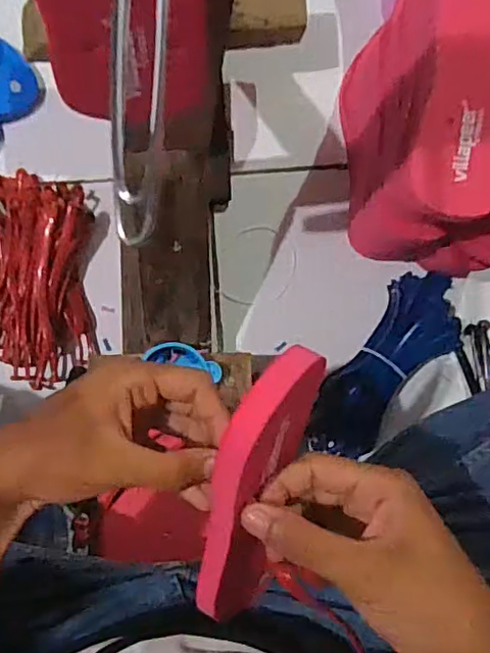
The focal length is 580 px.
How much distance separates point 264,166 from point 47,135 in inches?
9.75

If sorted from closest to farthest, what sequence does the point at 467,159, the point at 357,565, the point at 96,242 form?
the point at 357,565, the point at 467,159, the point at 96,242

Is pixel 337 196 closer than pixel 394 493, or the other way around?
pixel 394 493

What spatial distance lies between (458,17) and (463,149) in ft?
0.315

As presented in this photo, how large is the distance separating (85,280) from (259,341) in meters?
0.212

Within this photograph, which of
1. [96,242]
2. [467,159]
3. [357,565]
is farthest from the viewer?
[96,242]

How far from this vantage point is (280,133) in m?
0.693

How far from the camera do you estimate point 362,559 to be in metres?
0.267

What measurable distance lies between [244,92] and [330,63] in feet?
0.328

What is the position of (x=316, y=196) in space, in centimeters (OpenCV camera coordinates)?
(7.6, -14.2, 69.1)

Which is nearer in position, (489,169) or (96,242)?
(489,169)

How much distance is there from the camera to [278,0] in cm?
60.6

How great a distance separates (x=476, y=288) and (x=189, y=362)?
0.349 m

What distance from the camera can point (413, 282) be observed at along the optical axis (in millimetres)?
668

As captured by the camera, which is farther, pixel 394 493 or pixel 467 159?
pixel 467 159

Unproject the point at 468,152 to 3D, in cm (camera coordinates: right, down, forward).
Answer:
(16.2, -12.6, 47.7)

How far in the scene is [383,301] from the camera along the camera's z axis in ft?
2.218

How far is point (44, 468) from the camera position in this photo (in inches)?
10.57

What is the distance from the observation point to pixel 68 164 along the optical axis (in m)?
0.671

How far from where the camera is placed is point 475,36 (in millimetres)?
481

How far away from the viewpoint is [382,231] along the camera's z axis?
57.2 centimetres

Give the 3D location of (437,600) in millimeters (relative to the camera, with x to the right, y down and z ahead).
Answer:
(84, 124, 264)

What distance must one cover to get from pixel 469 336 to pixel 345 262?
0.533ft
